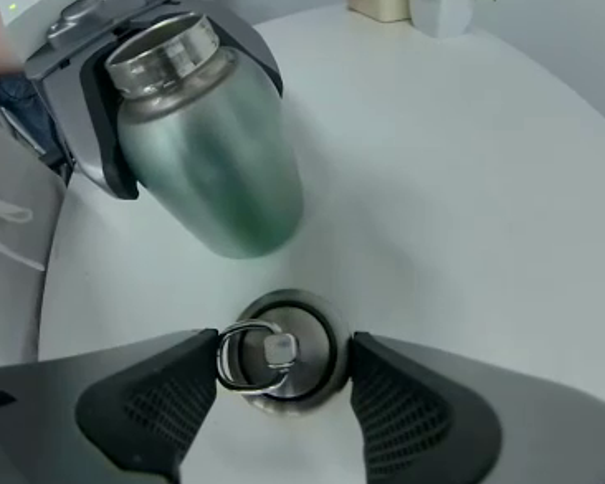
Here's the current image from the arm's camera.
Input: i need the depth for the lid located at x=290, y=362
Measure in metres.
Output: Approximately 0.090m
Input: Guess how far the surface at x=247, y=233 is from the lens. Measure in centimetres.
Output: Approximately 13.0cm
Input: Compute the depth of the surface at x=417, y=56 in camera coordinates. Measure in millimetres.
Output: Approximately 230mm
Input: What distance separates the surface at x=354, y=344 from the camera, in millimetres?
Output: Approximately 95mm
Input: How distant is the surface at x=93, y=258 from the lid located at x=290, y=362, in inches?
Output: Approximately 7.9in
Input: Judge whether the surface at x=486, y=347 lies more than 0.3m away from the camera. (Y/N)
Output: N
